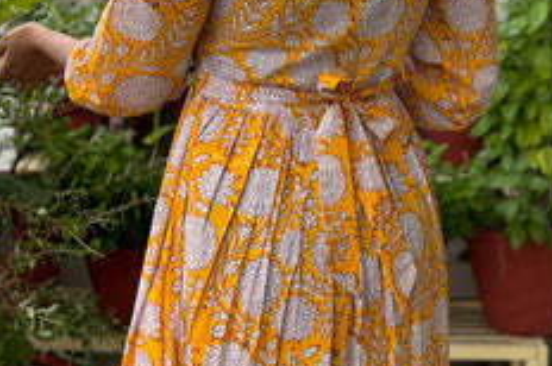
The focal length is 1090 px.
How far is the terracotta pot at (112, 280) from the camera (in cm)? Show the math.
Edges: (120, 246), (120, 327)
Real span ~ 17.0 cm
Span in the image = 327 - 246 = 81 px
Depth = focal length * real span / span in the image = 1090 * 17.0 / 81 = 228.8 cm
